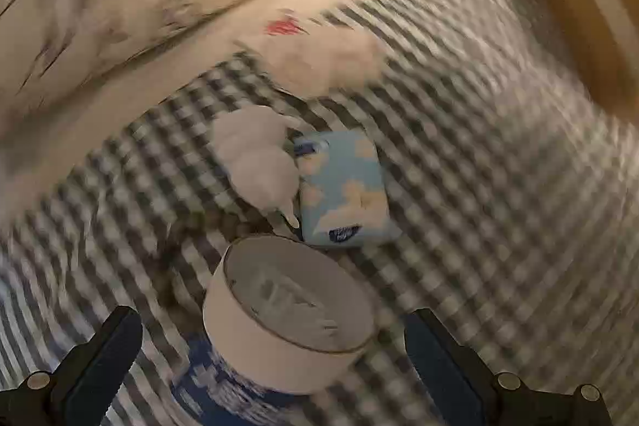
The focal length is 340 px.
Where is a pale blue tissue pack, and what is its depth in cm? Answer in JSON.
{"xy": [344, 203], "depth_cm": 16.7}
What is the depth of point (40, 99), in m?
0.194
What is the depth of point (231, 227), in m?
0.187
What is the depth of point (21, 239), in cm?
19.3
